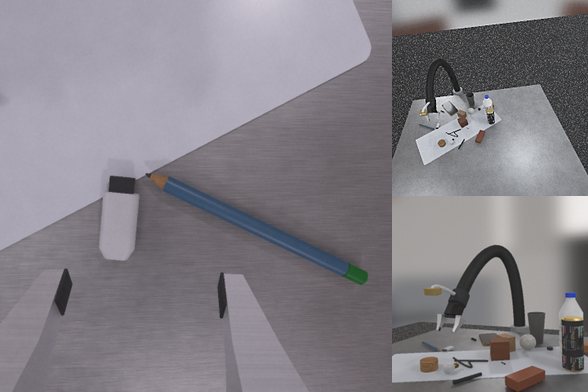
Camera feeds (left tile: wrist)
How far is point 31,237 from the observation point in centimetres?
19.0

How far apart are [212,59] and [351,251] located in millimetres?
144

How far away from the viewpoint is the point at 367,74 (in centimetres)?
19.7

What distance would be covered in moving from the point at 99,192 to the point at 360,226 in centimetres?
16.0

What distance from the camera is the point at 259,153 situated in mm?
196

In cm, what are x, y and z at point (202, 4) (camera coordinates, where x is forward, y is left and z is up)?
(18.4, -0.4, 10.7)

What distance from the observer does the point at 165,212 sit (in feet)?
0.64

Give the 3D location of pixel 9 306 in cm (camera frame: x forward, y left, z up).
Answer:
(19.3, 11.1, -6.6)

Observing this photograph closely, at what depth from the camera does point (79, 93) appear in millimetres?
183

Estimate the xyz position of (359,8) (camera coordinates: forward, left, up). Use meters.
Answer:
(0.193, -0.095, 0.109)

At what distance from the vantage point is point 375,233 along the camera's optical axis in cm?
20.8

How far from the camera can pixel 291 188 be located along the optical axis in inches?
7.88

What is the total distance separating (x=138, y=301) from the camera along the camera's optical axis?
0.20m

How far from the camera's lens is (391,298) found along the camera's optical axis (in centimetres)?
21.3

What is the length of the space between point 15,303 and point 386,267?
228mm

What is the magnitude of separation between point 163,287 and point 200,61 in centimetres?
13.5
